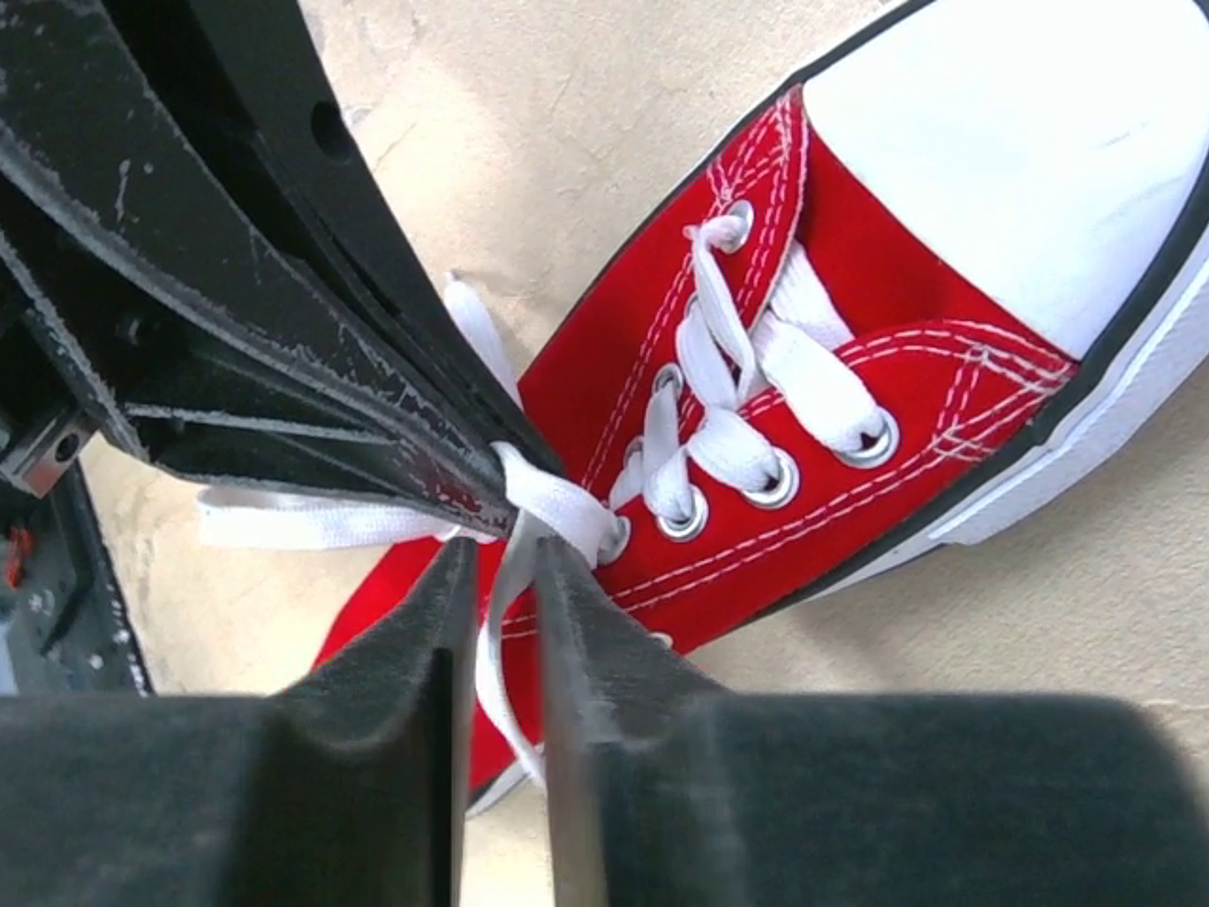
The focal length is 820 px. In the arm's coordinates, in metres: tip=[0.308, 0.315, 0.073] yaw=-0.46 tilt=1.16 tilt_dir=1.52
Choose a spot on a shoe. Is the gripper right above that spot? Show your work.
Shoe: at (832, 456)
Going straight down, the gripper lands at: (680, 551)
Gap right in the picture: about 0.056 m
Gap up in the picture: about 0.014 m
Picture right, in the arm's axes = (cos(yaw), sin(yaw)) = (cos(-0.46), sin(-0.46)) = (0.896, -0.444)
Picture up, in the arm's axes = (-sin(yaw), cos(yaw)) = (0.444, 0.896)
Move = gap right * picture right + gap up * picture up = 0.056 * (0.896, -0.444) + 0.014 * (0.444, 0.896) = (0.056, -0.012) m
Goal = tip + move = (0.308, 0.315) + (0.056, -0.012) = (0.364, 0.303) m
Length of the move = sqrt(0.056^2 + (-0.012)^2) = 0.057 m
Lined up (within 0.02 m)? 0.057 >= 0.02, so no
